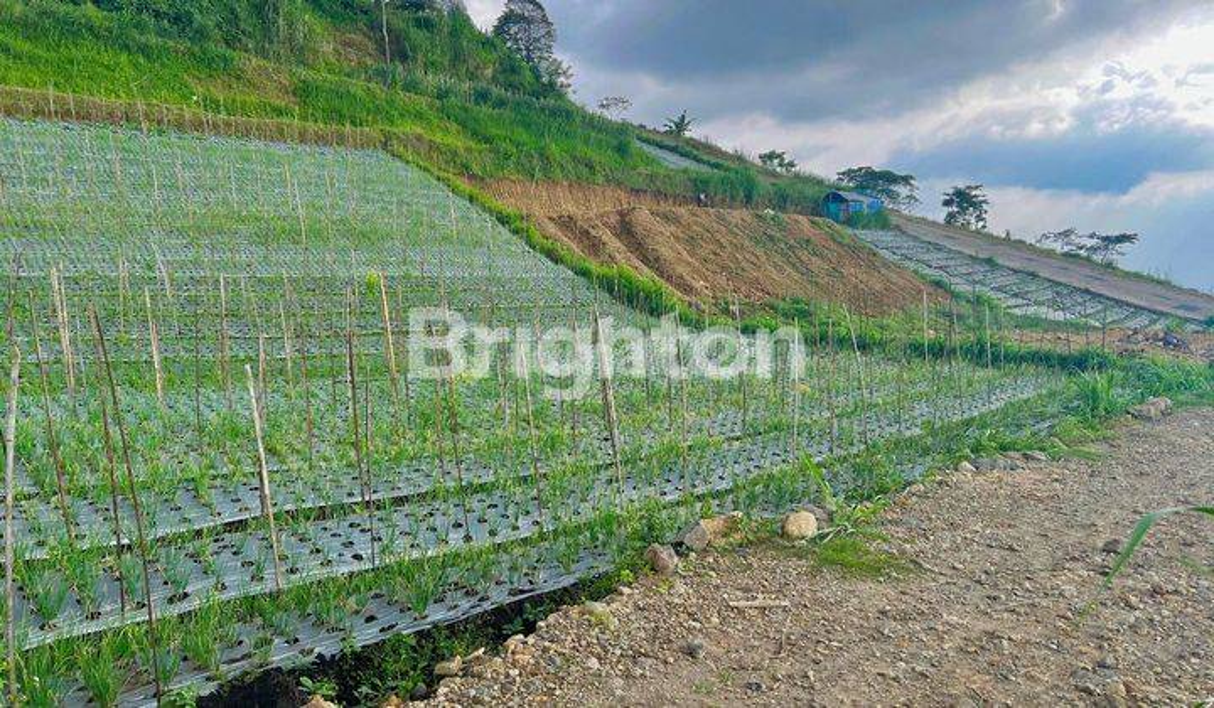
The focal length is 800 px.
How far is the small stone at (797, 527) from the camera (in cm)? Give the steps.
Edges: (781, 526), (818, 526)
Real span: about 20.3 cm
Span in pixels = 818 - 781 = 37 px
Depth = focal length * real span / span in pixels = 800 * 20.3 / 37 = 438.9 cm
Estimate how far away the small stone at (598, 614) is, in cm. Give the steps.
Edges: (585, 603), (616, 626)
Real span: about 15.7 cm
Span in pixels = sqrt((616 - 585)^2 + (626 - 603)^2) = 39 px
Depth = focal length * real span / span in pixels = 800 * 15.7 / 39 = 322.1 cm
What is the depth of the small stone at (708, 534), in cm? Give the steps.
Edges: (683, 547), (742, 513)
Real span: about 35.0 cm
Span in pixels = sqrt((742 - 683)^2 + (547 - 513)^2) = 68 px
Depth = focal length * real span / span in pixels = 800 * 35.0 / 68 = 411.8 cm
